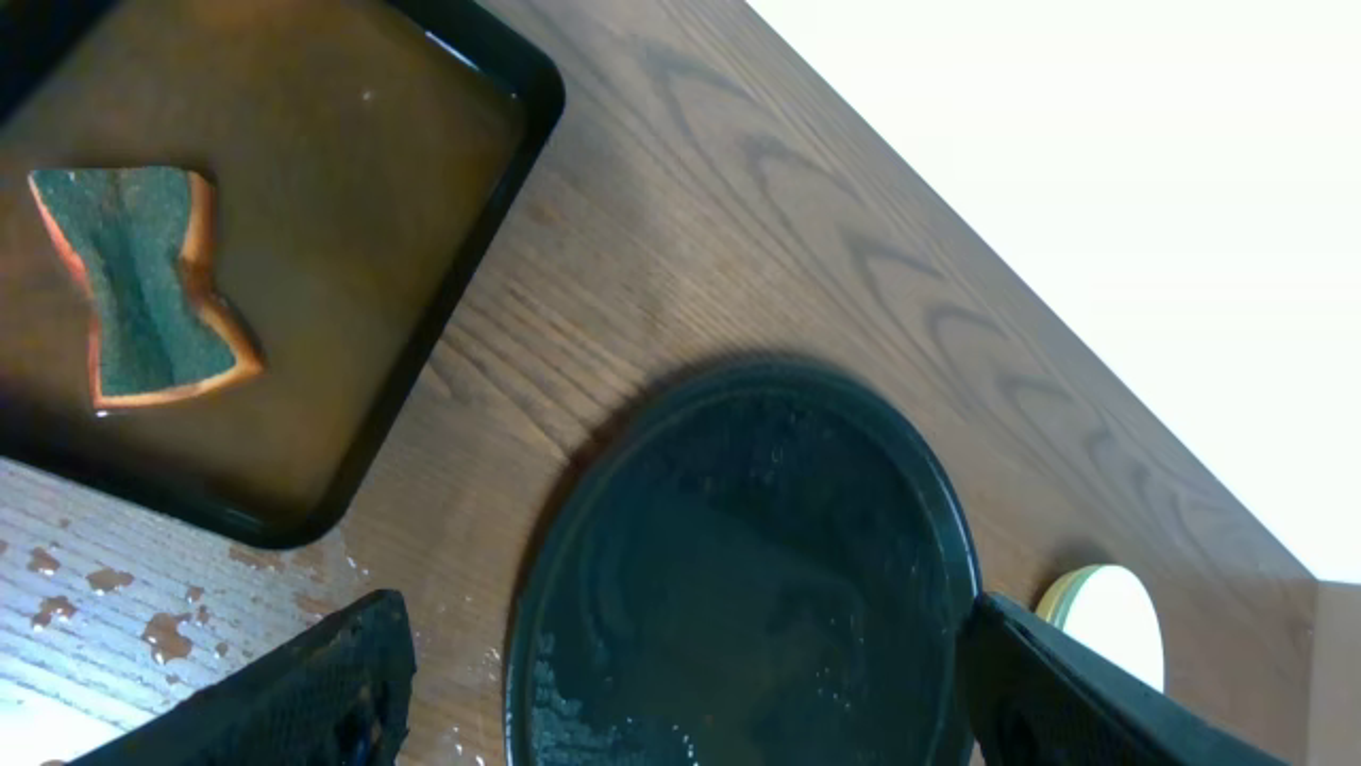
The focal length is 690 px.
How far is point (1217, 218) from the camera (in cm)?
48.3
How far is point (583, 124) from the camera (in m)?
0.408
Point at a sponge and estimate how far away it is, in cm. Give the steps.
Position in the image: (124, 215)
Opposite edges: (116, 170), (182, 399)
Apparent size = √((182 - 116)² + (399 - 170)²) = 238 px
Real size ≈ 9.1 cm
Distance from the camera = focal length · real size / apparent size = 690 · 9.1 / 238 = 26.4 cm
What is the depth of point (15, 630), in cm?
25.6
